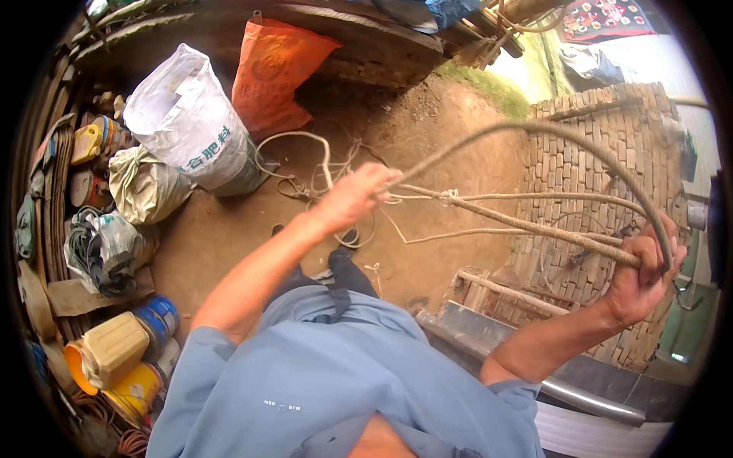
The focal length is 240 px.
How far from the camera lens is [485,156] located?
5.054 ft

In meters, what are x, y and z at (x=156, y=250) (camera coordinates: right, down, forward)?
(-1.240, 0.122, 0.973)

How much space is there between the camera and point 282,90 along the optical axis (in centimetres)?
87.1

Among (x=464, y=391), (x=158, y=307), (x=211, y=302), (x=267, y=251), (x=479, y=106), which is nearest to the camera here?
(x=464, y=391)

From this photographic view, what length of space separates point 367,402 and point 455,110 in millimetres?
1704

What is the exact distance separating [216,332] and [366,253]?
1.211 m

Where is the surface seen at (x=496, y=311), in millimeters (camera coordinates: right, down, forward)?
(1117, 708, 1718)

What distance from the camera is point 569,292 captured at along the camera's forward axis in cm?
111.7

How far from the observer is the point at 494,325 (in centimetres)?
130.8

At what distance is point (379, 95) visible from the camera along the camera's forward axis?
1.260 m

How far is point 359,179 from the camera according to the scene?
385mm

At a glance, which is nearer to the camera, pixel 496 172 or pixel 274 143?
pixel 274 143

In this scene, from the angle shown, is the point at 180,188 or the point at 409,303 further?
the point at 409,303

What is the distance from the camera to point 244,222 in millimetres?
1195

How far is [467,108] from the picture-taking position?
1448 millimetres

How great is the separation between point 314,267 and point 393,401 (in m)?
1.231

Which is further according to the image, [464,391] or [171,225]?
[171,225]

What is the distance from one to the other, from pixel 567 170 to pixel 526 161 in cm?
42.1

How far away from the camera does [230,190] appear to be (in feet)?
3.531

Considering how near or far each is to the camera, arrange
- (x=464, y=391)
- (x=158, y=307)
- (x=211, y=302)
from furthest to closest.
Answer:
(x=158, y=307) → (x=211, y=302) → (x=464, y=391)

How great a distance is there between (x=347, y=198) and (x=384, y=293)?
1.258 metres

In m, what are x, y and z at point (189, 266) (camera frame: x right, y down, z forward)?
(-1.023, 0.215, 1.073)

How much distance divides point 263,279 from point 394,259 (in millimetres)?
1250
